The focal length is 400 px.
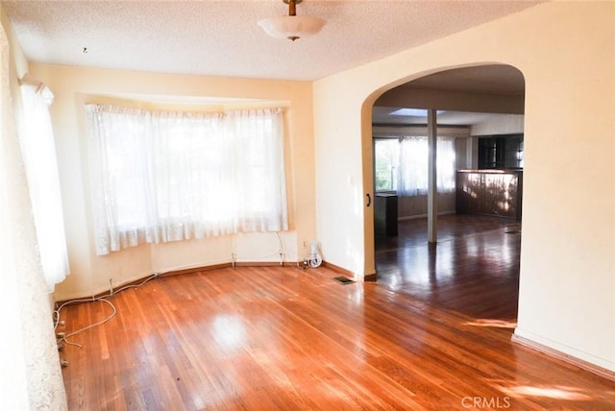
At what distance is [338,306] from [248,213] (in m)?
1.96

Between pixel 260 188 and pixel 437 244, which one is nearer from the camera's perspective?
pixel 260 188

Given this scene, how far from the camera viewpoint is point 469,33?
125 inches

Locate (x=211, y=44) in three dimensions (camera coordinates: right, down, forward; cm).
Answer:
(-82, -138, 339)

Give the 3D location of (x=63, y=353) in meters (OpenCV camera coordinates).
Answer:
(-1.86, 1.13, 3.02)

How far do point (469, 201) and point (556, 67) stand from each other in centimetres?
791

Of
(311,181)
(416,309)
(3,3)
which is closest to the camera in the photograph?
(3,3)

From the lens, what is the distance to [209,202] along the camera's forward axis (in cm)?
511

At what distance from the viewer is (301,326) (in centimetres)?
344

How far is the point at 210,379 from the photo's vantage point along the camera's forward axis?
2.61 metres

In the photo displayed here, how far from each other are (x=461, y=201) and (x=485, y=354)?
26.4 ft

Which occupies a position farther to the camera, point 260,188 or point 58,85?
point 260,188

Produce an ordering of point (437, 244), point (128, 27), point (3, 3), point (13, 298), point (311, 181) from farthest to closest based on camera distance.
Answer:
point (437, 244), point (311, 181), point (128, 27), point (3, 3), point (13, 298)

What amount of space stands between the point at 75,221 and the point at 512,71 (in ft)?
17.5

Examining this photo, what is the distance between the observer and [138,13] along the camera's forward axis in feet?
8.73

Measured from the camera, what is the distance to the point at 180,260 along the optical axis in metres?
5.18

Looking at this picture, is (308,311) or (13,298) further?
(308,311)

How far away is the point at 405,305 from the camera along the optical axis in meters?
3.84

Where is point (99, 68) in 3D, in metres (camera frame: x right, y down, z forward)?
(-2.17, -1.43, 4.13)

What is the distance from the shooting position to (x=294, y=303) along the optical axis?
13.0ft

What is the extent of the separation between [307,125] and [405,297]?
254 cm

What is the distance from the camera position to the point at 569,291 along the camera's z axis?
270cm

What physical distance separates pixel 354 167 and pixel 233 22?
2.27 meters
